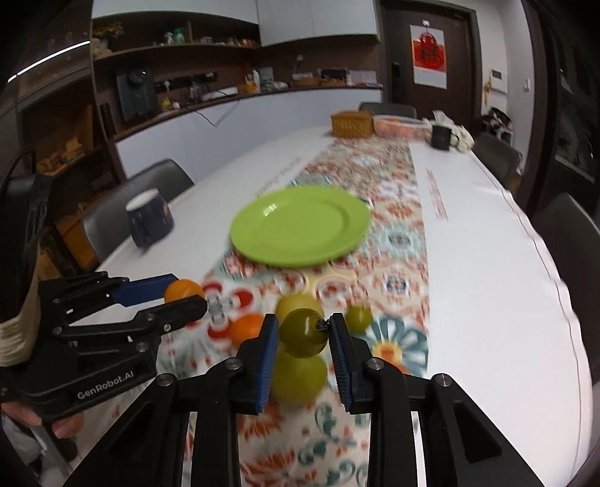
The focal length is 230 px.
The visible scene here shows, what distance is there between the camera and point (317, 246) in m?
0.318

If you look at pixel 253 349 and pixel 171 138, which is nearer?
pixel 253 349

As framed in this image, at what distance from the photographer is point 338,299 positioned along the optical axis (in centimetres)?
25.5

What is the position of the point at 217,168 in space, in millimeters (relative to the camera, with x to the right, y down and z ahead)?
(-532, -554, 1284)

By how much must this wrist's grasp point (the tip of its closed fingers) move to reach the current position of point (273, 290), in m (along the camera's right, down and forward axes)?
(-0.037, 0.003, 0.146)

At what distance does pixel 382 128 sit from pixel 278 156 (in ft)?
1.582

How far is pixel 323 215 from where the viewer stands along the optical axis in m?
0.380

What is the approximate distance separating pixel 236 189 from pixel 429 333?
0.500 metres

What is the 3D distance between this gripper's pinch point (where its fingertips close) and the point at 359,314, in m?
0.097

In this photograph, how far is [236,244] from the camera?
0.319 metres

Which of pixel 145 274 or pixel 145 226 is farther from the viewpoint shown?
pixel 145 226

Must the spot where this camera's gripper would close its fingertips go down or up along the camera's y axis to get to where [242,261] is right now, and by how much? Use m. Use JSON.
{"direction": "up", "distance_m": 0.031}

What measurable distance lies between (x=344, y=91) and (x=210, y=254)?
189.2 cm

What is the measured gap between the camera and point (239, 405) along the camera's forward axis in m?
0.059

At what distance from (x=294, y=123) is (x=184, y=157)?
1.223 meters

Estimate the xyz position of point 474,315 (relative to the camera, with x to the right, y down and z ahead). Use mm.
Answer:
(200, 68, 210)

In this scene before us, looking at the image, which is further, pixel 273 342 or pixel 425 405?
pixel 273 342

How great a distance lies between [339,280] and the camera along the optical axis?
0.278 meters

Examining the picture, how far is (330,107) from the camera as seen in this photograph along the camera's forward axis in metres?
1.673

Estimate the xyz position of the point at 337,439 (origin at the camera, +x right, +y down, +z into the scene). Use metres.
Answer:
(0.028, 0.147, 0.143)

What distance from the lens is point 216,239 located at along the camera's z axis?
37.2 cm

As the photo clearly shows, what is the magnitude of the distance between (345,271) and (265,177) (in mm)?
383

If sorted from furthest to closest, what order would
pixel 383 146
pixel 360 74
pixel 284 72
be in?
1. pixel 284 72
2. pixel 360 74
3. pixel 383 146

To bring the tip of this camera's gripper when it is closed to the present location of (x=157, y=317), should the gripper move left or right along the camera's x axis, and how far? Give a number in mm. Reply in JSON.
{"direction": "left", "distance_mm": 83}

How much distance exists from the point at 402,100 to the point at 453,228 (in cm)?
217.2

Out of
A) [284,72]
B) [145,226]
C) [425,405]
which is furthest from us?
[284,72]

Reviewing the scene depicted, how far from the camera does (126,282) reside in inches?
5.48
